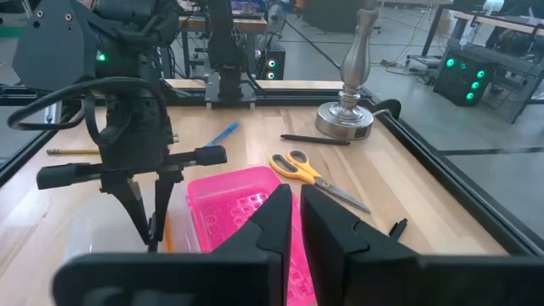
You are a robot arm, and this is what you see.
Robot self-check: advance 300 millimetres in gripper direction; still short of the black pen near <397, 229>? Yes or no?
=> no
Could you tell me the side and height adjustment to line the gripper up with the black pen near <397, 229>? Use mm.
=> right: 165; down: 180
